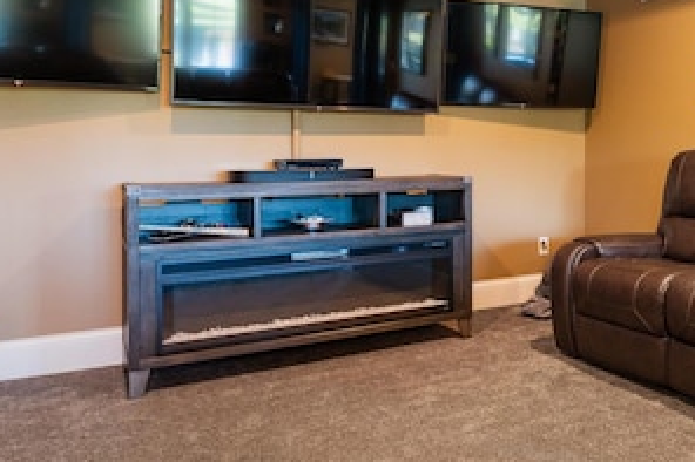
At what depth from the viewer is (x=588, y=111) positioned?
4.27 meters

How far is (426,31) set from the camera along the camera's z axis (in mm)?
3624

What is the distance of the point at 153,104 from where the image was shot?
347 centimetres

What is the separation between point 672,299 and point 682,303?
0.05 metres

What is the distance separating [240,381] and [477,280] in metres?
1.67

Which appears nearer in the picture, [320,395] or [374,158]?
[320,395]

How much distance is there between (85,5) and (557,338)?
2674 mm

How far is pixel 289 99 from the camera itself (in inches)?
136

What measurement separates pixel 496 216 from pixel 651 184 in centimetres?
102

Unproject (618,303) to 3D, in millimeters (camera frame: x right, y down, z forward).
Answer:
(1194, 328, 2734)

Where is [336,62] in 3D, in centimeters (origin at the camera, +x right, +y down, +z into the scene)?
(-4, -92, 350)

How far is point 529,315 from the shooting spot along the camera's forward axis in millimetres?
3943

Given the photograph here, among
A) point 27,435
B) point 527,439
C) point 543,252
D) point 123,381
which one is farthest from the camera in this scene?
point 543,252

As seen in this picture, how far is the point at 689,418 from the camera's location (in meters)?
2.39

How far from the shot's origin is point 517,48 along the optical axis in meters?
3.85

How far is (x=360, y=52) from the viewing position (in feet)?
11.6

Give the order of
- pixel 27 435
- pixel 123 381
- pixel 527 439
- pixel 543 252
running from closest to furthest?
pixel 527 439 → pixel 27 435 → pixel 123 381 → pixel 543 252

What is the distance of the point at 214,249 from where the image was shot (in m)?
3.13

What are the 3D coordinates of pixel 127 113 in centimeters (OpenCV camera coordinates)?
(-103, -60, 344)

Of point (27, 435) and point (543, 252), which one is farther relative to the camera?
point (543, 252)

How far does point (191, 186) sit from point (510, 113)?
6.84 ft

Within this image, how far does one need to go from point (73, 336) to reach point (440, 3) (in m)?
2.50
